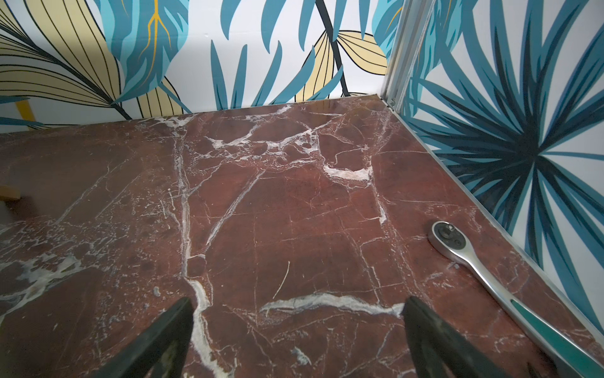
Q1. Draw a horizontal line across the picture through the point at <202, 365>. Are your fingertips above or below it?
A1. above

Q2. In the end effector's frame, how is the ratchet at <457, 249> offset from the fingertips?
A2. 14.6cm to the right, then 4.8cm down, then 8.9cm forward

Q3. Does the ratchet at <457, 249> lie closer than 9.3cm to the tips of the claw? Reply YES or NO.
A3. NO

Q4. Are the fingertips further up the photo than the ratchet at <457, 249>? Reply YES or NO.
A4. NO

